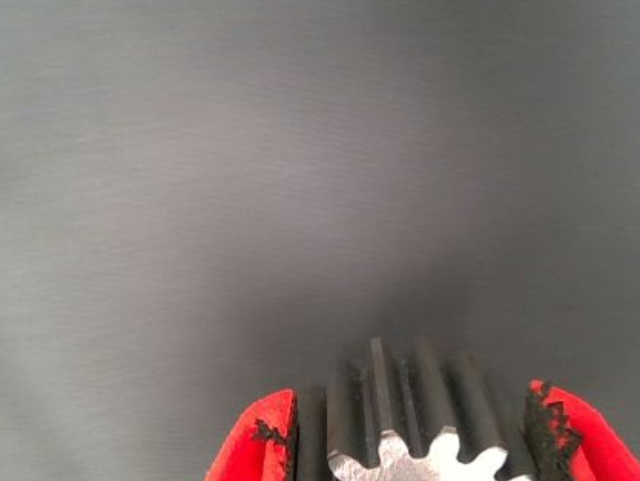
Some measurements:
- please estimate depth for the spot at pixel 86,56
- Close to 10.2 centimetres.
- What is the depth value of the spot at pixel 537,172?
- About 11.1 centimetres.
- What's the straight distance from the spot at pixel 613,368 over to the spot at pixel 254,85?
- I'd say 9.5 centimetres.
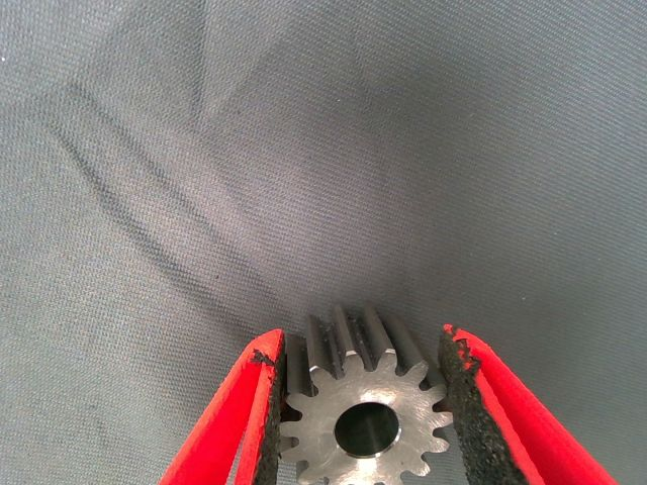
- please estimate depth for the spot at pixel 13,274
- Close to 9.3 centimetres.
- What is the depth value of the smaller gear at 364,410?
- About 8.9 centimetres.
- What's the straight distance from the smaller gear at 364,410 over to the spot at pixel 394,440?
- I'd say 0.9 centimetres.
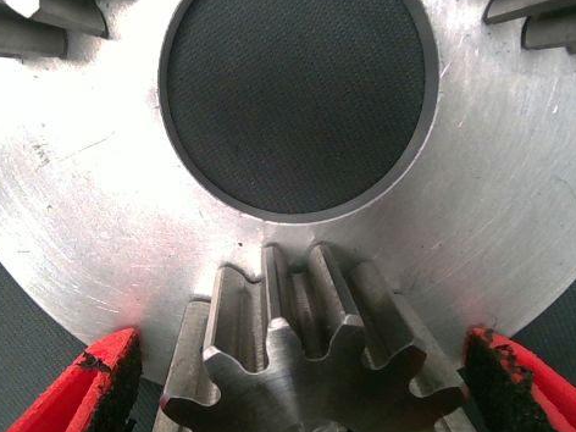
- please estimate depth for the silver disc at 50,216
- Close to 8.9 centimetres.
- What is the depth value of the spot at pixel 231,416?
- About 7.4 centimetres.
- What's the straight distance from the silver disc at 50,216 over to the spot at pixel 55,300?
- I'd say 1.8 centimetres.
